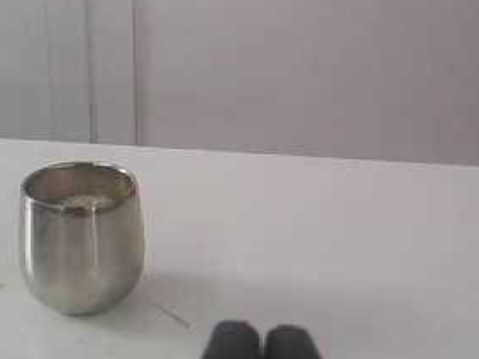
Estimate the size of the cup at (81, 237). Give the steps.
True size ≈ 10.2 cm
Edge pixels: (81, 161), (81, 315)
Apparent size = 315 - 161 = 154 px
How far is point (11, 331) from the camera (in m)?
0.518
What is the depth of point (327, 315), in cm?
53.7
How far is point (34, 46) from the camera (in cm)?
106.8
